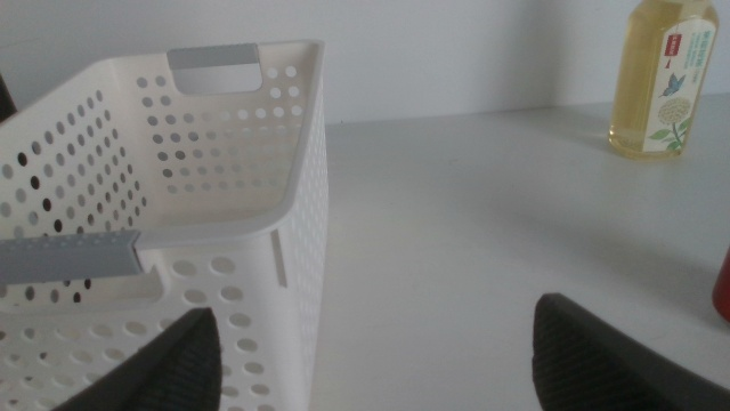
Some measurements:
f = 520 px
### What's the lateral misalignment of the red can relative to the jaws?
right by 21.4 centimeters

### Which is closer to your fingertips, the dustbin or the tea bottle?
the dustbin

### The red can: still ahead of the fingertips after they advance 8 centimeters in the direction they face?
yes

